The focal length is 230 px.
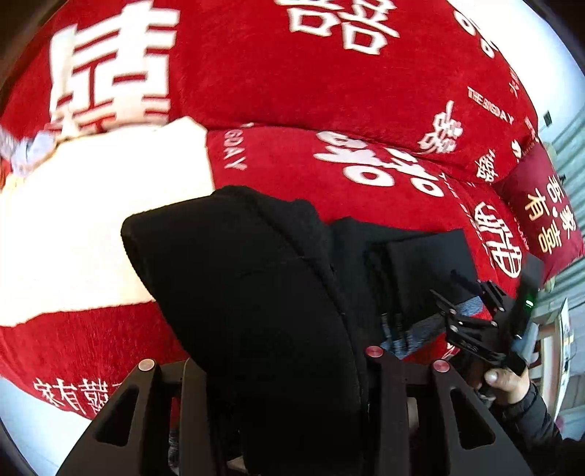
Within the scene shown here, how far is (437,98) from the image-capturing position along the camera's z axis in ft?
1.310

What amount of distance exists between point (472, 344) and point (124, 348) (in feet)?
1.266

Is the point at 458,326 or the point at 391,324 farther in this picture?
the point at 391,324

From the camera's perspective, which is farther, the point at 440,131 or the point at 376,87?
the point at 440,131

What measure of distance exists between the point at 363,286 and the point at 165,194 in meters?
0.305

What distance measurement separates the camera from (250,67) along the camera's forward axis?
312 mm

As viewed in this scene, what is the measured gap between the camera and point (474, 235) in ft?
1.513

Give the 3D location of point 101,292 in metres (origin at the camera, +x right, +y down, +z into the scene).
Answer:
(-0.239, 0.053, 0.202)

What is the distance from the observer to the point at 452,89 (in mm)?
376

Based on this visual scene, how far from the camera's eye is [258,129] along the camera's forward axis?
0.431m

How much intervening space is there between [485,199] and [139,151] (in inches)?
40.73

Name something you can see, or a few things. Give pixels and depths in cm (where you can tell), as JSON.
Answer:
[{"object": "red blanket", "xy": [329, 73], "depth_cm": 34.3}, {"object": "cream cloth", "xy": [91, 227]}, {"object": "black pants", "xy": [249, 293], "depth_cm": 5.9}]

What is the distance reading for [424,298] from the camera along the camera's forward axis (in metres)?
0.256

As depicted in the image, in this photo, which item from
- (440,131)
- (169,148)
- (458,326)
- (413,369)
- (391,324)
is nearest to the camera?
(413,369)

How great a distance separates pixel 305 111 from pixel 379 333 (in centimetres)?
43.2

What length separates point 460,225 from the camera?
448mm

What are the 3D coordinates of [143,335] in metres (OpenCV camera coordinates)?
(-0.176, 0.100, 0.208)

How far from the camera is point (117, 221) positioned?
24.6 cm
